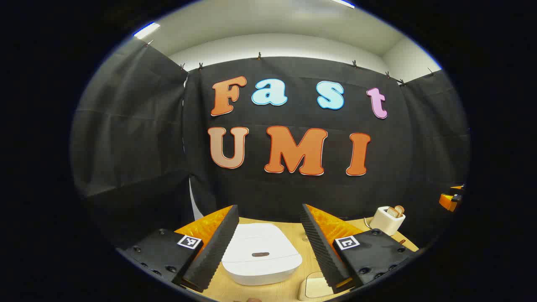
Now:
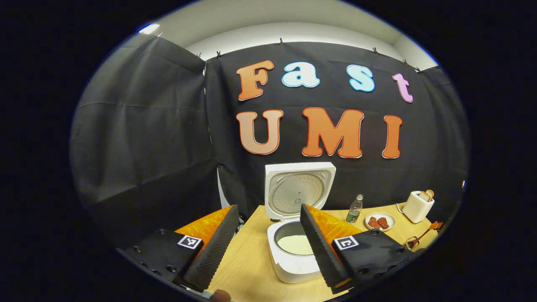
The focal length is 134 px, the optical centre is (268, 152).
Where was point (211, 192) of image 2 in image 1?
[183, 200]
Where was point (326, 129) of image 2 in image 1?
[288, 147]
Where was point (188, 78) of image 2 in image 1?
[168, 90]
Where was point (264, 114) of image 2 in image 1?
[232, 130]
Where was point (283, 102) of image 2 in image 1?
[250, 119]
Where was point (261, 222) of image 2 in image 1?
hidden
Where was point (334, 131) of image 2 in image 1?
[296, 149]
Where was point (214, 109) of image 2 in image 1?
[189, 122]
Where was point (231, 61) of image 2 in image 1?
[210, 74]
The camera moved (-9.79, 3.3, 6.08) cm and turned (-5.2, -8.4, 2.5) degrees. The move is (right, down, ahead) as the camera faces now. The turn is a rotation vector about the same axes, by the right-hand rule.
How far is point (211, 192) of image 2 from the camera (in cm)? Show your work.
In image 1: (183, 200)
Lens distortion: too large to triangulate
Depth by eye: about 90.3 cm
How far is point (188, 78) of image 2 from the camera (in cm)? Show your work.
In image 1: (168, 90)
Lens distortion: too large to triangulate
Depth by eye: about 71.7 cm
